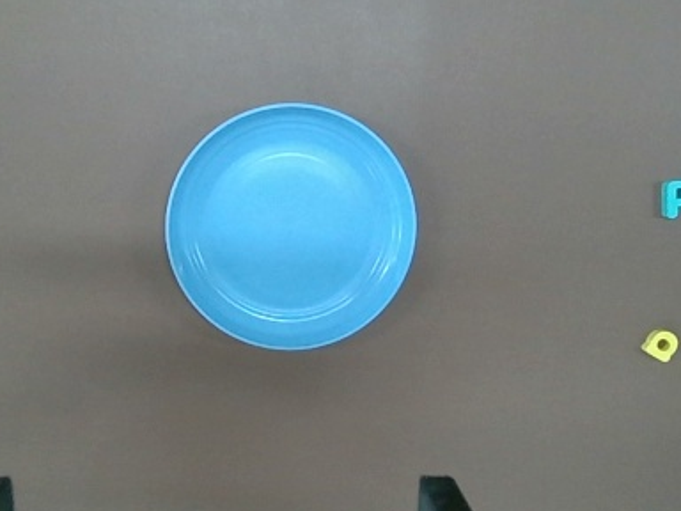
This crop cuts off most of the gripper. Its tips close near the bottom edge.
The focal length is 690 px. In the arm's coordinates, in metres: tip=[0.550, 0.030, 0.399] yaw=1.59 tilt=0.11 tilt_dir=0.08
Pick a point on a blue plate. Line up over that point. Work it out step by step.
Blue plate: at (293, 213)
Going straight down, the gripper lands at: (244, 210)
Error right in the picture ≈ 0.039 m
Error up in the picture ≈ -0.004 m
Picture right, in the arm's axes = (cos(yaw), sin(yaw)) = (cos(1.59), sin(1.59)) = (-0.019, 1.000)
Picture up, in the arm's axes = (-sin(yaw), cos(yaw)) = (-1.000, -0.019)
Move = error right × picture right + error up × picture up = 0.039 × (-0.019, 1.000) + (-0.004) × (-1.000, -0.019) = (0.003, 0.039) m
New position = tip + move = (0.550, 0.030) + (0.003, 0.039) = (0.553, 0.069) m
Length of the move = √(0.003² + 0.039²) = 0.039 m
Lined up already (within 0.02 m)? 0.039 ≥ 0.02, so no
